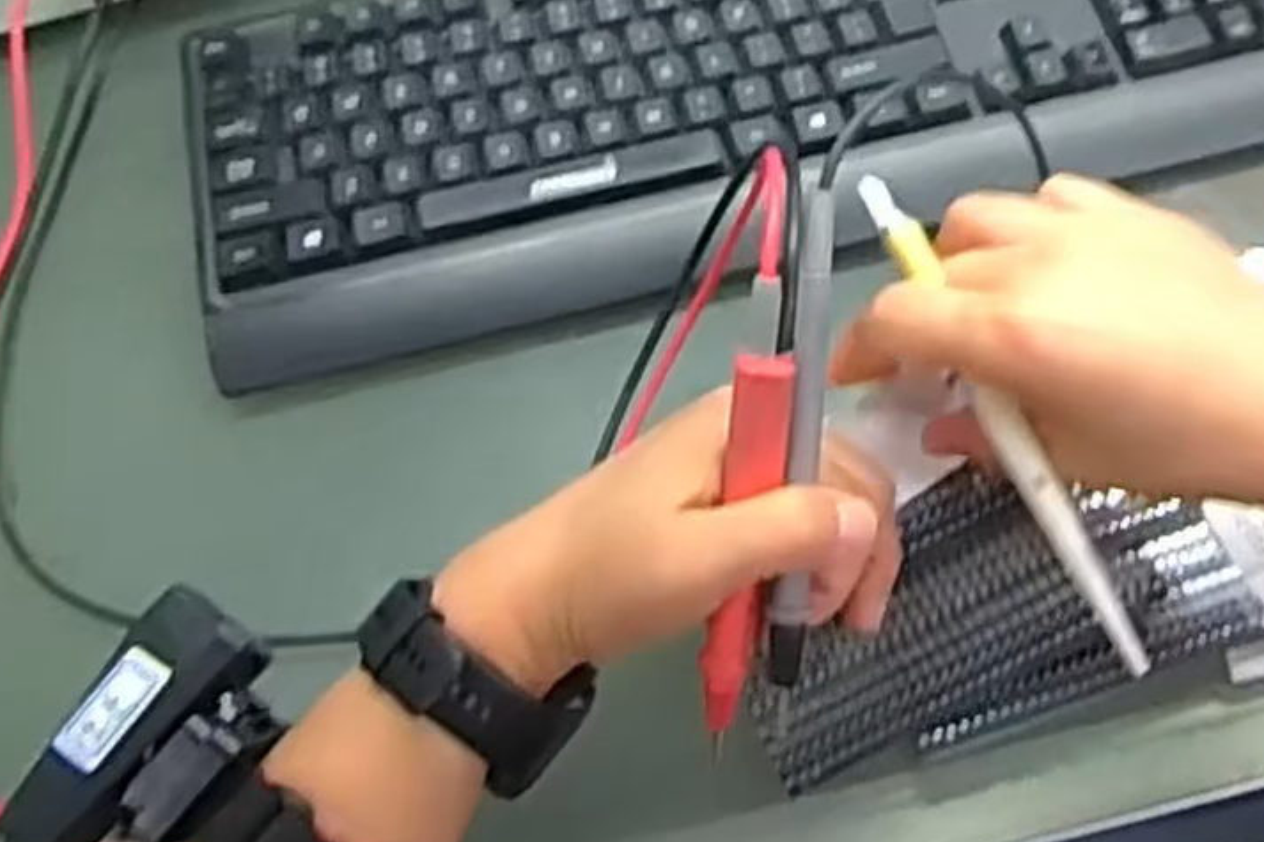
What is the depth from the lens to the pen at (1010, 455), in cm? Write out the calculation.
Edge pixels: (867, 175), (1144, 674)
True size across the view ≈ 15.3 cm
Size in the image = sqrt((1144 - 867)^2 + (674 - 175)^2) = 571 px
Focal length ≈ 1350 px
Depth = focal length * true size / size in the image = 1350 * 15.3 / 571 = 36.2 cm
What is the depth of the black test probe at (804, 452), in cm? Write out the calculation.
Edge pixels: (828, 154), (786, 687)
True size across the view ≈ 13.9 cm
Size in the image = sqrt((828 - 786)^2 + (687 - 154)^2) = 535 px
Depth = focal length * true size / size in the image = 1350 * 13.9 / 535 = 35.1 cm
